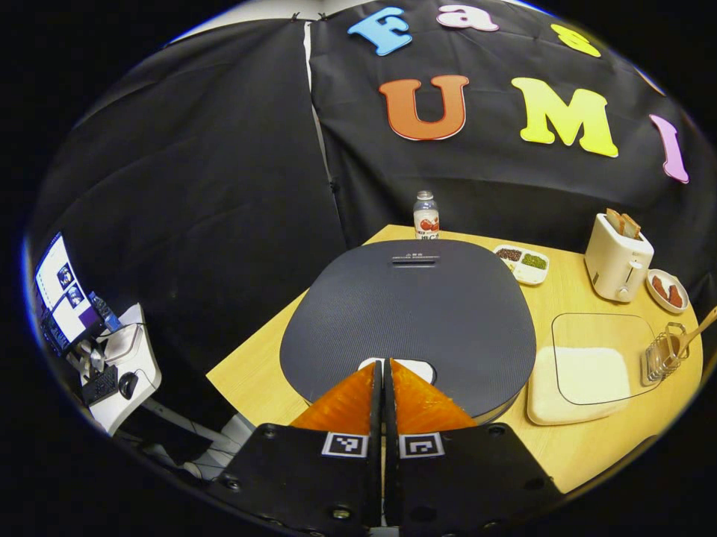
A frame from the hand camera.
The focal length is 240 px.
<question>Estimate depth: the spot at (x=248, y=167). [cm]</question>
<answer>72.6 cm</answer>
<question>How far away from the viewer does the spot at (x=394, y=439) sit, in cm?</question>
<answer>6.8 cm</answer>
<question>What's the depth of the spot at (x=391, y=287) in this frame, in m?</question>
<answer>0.219 m</answer>
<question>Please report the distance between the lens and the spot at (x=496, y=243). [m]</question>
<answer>0.580 m</answer>
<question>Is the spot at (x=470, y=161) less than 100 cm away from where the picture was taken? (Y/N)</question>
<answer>Y</answer>
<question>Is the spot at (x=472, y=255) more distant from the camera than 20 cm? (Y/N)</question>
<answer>Y</answer>
